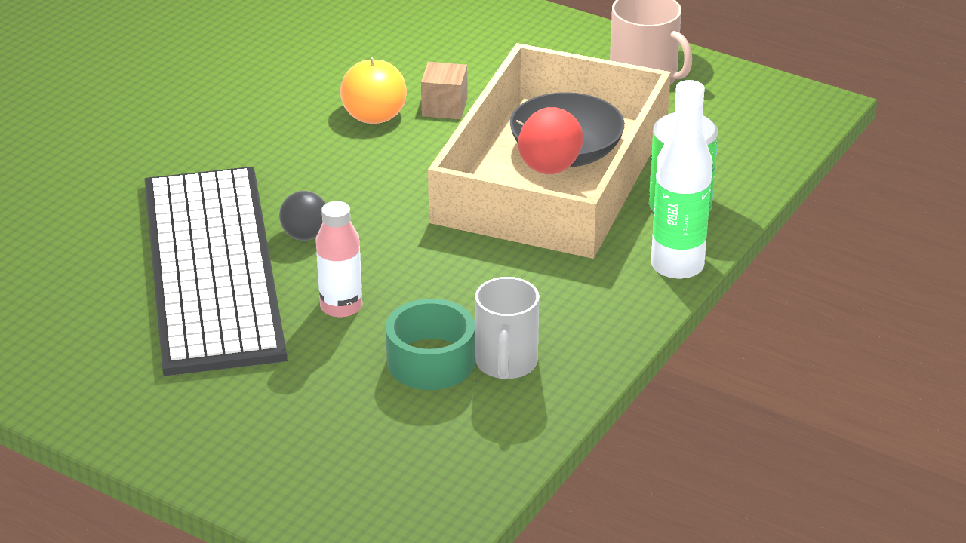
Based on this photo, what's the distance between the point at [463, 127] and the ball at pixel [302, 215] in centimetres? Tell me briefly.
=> 23 cm
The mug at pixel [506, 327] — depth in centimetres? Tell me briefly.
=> Approximately 200 cm.
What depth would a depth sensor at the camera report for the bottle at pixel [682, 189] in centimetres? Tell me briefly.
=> Roughly 212 cm.
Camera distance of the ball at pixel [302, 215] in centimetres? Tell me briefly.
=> Maybe 221 cm.
